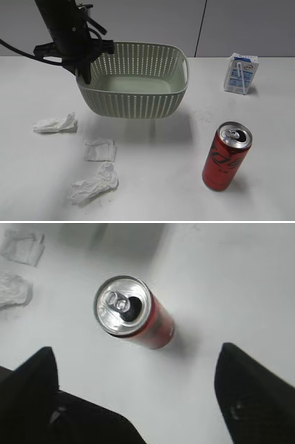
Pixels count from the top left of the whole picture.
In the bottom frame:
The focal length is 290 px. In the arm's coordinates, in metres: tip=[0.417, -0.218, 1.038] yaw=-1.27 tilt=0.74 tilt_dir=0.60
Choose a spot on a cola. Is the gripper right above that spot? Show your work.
Cola: at (130, 310)
Where the gripper would land: (188, 382)
Gap right in the image ≈ -0.034 m
Gap up in the image ≈ 0.058 m
Image right, in the arm's axes = (cos(yaw), sin(yaw)) = (cos(-1.27), sin(-1.27)) = (0.296, -0.955)
Image up, in the arm's axes = (-sin(yaw), cos(yaw)) = (0.955, 0.296)
Move = gap right × image right + gap up × image up = -0.034 × (0.296, -0.955) + 0.058 × (0.955, 0.296) = (0.045, 0.050) m
Goal = tip + move = (0.417, -0.218) + (0.045, 0.050) = (0.462, -0.168) m
Length of the move = √(0.045² + 0.050²) = 0.067 m
Lined up (within 0.02 m)? 0.067 ≥ 0.02, so no
